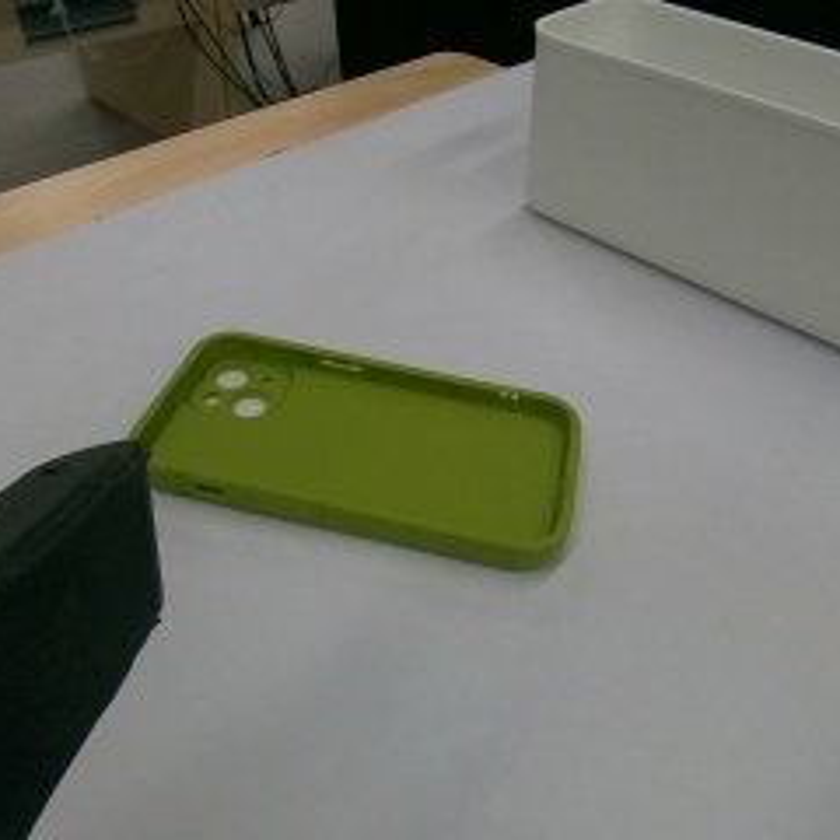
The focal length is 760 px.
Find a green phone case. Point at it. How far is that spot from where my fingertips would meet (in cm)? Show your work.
Where the fingertips would meet: at (507, 470), depth ≈ 11.4 cm
Green phone case: at (341, 442), depth ≈ 27.8 cm
Ahead = object depth − fingertip depth = 27.8 − 11.4 = 16.4 cm
Right of the fingertips ≈ -4.7 cm
Down from the fingertips ≈ 0.1 cm
Straight-line distance = √(ahead² + right² + down²) = √(16.4² + (-4.7)² + 0.1²) = 17.1 cm
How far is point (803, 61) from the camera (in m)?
0.368
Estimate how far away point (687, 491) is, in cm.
27.7
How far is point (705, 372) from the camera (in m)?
0.327
